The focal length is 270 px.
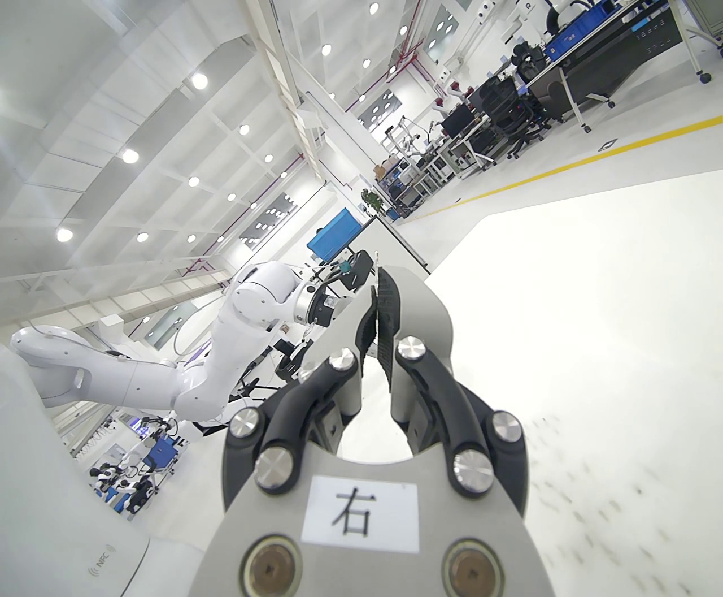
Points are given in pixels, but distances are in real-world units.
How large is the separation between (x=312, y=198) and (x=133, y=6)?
14.331 ft

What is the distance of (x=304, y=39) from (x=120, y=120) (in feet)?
8.803

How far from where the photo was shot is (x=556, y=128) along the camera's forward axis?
346.0cm

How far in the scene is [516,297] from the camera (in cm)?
38.6

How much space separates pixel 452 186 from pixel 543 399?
6.012m

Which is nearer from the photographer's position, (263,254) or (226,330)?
(226,330)

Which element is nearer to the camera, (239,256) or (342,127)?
(342,127)

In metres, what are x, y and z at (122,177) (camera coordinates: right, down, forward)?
(-3.132, -1.361, 3.299)

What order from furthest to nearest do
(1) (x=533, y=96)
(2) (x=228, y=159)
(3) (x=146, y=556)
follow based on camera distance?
(2) (x=228, y=159) → (1) (x=533, y=96) → (3) (x=146, y=556)

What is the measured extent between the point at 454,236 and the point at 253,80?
12.295 feet

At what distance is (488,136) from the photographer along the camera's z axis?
445.1 cm

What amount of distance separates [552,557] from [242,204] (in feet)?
22.636

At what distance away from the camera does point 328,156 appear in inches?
243.68

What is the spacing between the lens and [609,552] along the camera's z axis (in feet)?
0.438

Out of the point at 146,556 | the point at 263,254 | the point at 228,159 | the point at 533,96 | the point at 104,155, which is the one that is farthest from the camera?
the point at 263,254

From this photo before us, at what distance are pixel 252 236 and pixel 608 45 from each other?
637.1 centimetres

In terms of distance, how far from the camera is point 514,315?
1.186 ft

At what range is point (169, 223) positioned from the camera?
4.718 meters

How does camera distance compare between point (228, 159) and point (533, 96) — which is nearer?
point (533, 96)

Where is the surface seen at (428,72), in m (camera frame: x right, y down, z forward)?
(1.512, -4.799, 6.028)

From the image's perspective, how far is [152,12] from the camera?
7.024 feet

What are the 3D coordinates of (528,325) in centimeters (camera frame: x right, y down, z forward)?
(20.4, 5.3, 32.6)

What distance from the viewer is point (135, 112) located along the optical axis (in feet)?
9.008
